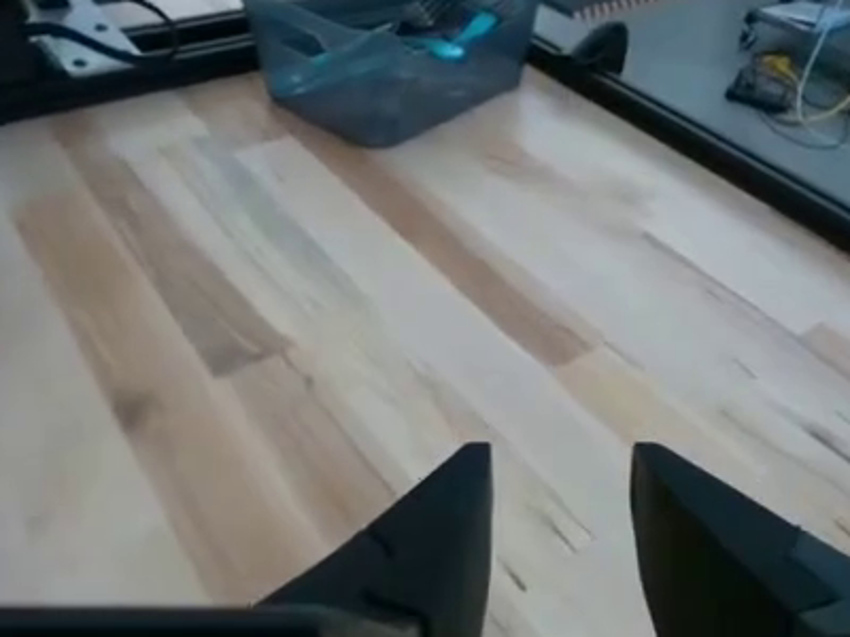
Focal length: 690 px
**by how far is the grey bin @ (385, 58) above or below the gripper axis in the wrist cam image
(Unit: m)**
0.078 m up

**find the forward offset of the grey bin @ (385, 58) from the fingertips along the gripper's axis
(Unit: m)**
0.375 m

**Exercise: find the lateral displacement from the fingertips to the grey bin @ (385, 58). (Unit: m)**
0.085 m left

